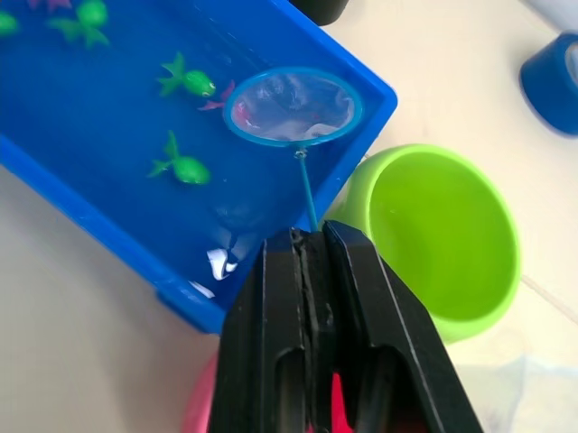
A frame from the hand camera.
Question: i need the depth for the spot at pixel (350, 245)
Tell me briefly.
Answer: The spot at pixel (350, 245) is at a depth of 73 mm.

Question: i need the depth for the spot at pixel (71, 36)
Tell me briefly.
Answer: The spot at pixel (71, 36) is at a depth of 249 mm.

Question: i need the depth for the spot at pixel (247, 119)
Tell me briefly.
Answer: The spot at pixel (247, 119) is at a depth of 215 mm.

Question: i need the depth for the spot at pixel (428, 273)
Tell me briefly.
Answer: The spot at pixel (428, 273) is at a depth of 265 mm.

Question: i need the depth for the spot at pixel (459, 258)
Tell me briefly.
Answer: The spot at pixel (459, 258) is at a depth of 252 mm.

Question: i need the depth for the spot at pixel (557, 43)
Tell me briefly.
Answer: The spot at pixel (557, 43) is at a depth of 422 mm.

